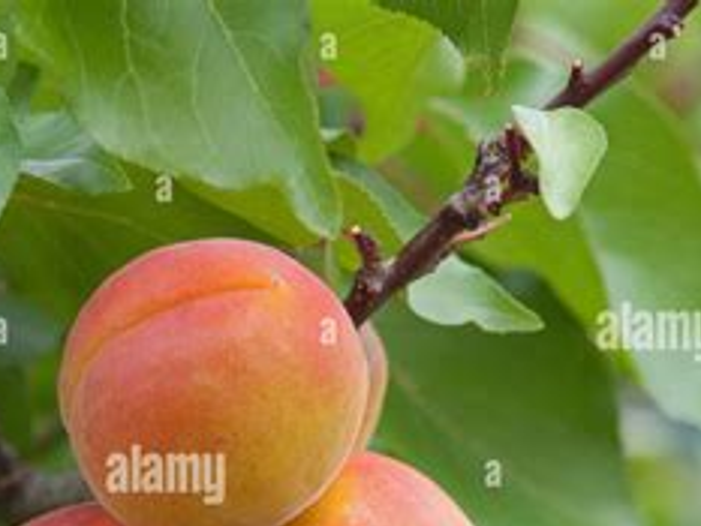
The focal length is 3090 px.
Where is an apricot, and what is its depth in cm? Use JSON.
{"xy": [212, 392], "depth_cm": 47.7}
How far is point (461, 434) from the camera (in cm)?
61.5
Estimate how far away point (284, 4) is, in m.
0.487
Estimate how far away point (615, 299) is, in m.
0.608
